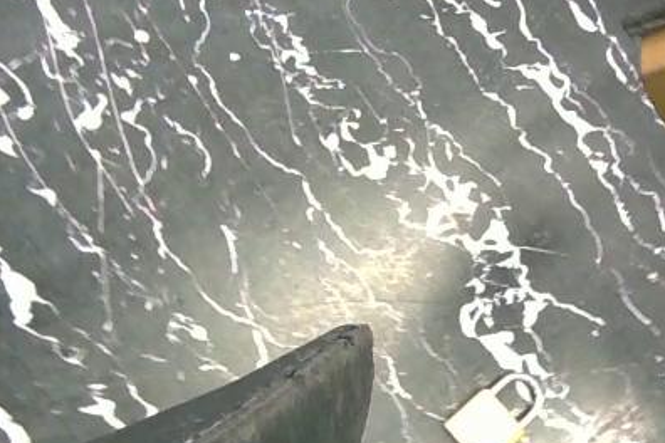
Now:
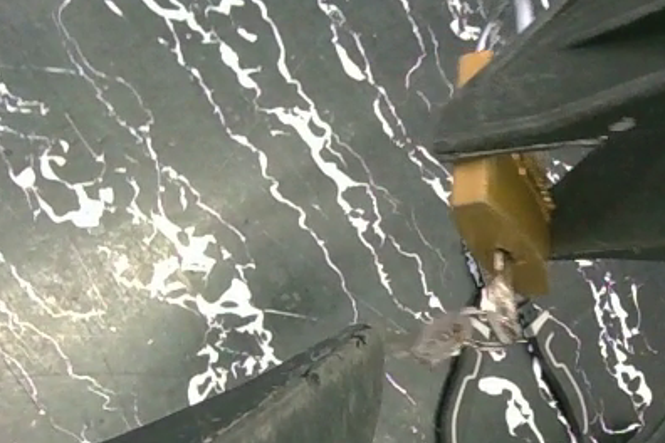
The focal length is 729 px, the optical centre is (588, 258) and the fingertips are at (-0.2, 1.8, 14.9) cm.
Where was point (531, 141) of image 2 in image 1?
out of view
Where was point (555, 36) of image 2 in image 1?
out of view
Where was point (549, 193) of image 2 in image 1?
out of view
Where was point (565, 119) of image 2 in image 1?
out of view
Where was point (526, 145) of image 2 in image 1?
out of view
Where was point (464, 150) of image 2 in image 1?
[648, 19]
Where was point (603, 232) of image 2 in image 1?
out of view
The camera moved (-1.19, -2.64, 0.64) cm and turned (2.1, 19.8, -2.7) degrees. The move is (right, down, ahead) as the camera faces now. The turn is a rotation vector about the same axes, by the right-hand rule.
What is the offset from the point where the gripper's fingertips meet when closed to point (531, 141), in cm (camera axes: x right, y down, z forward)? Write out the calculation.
Same point in image 1: out of view, so can't triangulate
Depth ≈ 16.4 cm
Right of the camera = (x − centre x) × depth ÷ focal length = (531 − 588) × 16.4 ÷ 729 = -1.3 cm
Down from the camera = (y − centre y) × depth ÷ focal length = (141 − 258) × 16.4 ÷ 729 = -2.6 cm
From the fingertips = (right, down, depth) − fingertips = (-1.3, -2.6, 16.4) − (-0.2, 1.8, 14.9) = (-1.1, -4.4, 1.5) cm
Would the fingertips close on that exact spot? no
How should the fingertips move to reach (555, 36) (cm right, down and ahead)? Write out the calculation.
Same point in image 1: out of view, so can't triangulate
Depth ≈ 17.1 cm
Right of the camera = (x − centre x) × depth ÷ focal length = (555 − 588) × 17.1 ÷ 729 = -0.8 cm
Down from the camera = (y − centre y) × depth ÷ focal length = (36 − 258) × 17.1 ÷ 729 = -5.2 cm
From the fingertips = (right, down, depth) − fingertips = (-0.8, -5.2, 17.1) − (-0.2, 1.8, 14.9) = (-0.6, -7.0, 2.2) cm
Would the fingertips close on that exact spot? no
